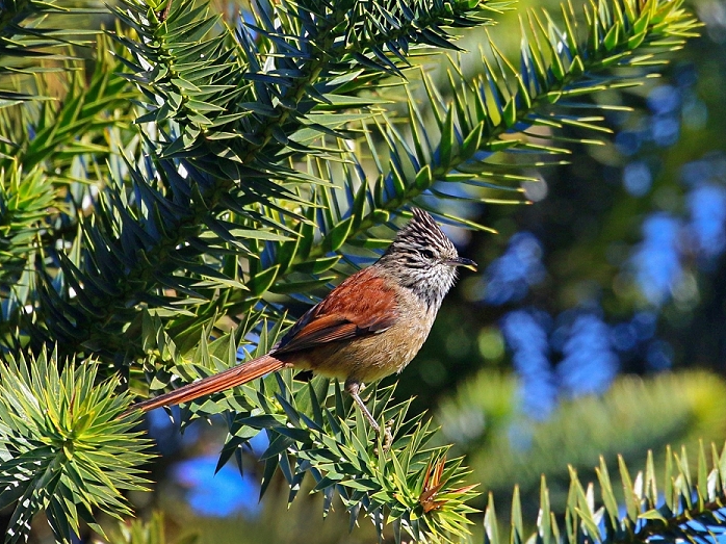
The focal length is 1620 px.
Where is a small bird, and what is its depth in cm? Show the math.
Location: (358, 322)
Edge pixels: (140, 410), (465, 258)
Size in the image = √((465 − 140)² + (410 − 258)²) = 359 px
True size ≈ 16.0 cm
Distance = focal length × true size / size in the image = 1620 × 16.0 / 359 = 72.2 cm
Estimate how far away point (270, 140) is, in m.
0.62
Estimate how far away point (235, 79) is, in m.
0.62
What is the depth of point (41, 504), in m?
0.59
